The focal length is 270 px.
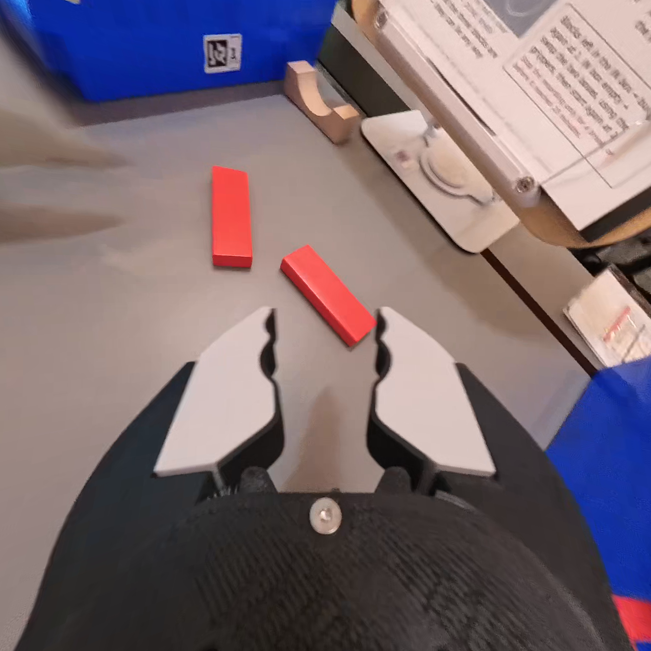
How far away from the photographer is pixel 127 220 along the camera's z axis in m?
0.20

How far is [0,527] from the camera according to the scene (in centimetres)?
12.8

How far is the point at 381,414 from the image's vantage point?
7.4 centimetres

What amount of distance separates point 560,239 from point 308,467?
0.27 meters

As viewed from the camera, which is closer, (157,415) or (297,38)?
(157,415)

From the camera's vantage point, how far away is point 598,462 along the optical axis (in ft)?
0.65

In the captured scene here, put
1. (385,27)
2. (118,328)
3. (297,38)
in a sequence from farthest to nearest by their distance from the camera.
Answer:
1. (297,38)
2. (385,27)
3. (118,328)

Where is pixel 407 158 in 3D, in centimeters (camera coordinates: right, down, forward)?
(10.5, -21.3, 35.0)

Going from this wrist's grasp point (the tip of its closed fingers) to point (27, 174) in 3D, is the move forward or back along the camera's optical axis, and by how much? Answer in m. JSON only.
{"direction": "forward", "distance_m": 0.049}

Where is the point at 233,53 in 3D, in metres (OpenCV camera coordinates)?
(-0.092, -0.270, 0.271)

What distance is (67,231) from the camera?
0.617ft

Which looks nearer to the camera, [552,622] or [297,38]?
[552,622]

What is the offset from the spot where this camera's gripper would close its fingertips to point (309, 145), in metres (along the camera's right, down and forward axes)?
(-0.019, -0.196, 0.164)

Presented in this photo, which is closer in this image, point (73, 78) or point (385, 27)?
point (73, 78)

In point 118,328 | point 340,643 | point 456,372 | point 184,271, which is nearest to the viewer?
point 340,643

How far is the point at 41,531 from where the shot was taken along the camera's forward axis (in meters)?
0.13

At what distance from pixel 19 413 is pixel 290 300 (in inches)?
6.70

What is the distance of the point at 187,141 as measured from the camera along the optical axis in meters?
0.25

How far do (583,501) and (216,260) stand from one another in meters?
0.30

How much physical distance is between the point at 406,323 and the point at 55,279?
0.22 meters

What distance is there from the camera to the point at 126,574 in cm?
4.3

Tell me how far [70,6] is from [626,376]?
1.788 ft

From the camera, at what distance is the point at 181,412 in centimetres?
7.4

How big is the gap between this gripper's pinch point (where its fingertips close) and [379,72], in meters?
0.49

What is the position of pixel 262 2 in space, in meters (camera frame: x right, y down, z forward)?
(-0.057, -0.295, 0.249)

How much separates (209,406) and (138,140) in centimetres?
27.3

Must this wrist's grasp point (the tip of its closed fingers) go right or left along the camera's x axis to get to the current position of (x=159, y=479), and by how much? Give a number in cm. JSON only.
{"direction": "left", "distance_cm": 3.6}
